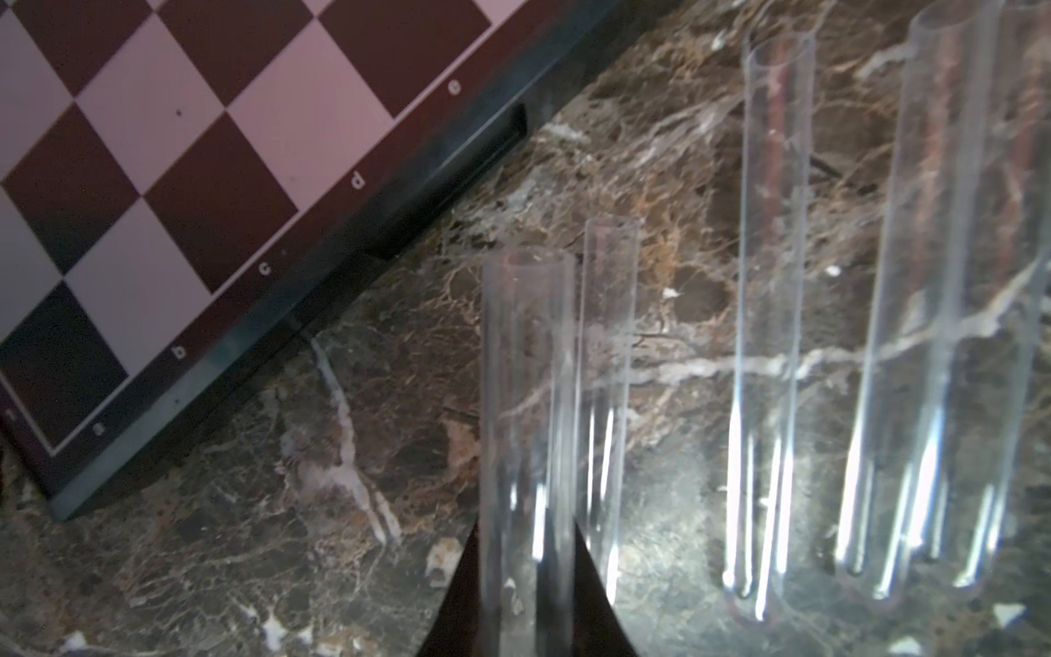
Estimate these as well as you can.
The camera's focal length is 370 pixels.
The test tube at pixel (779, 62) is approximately 2 cm in width.
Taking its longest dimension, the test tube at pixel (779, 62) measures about 16 cm.
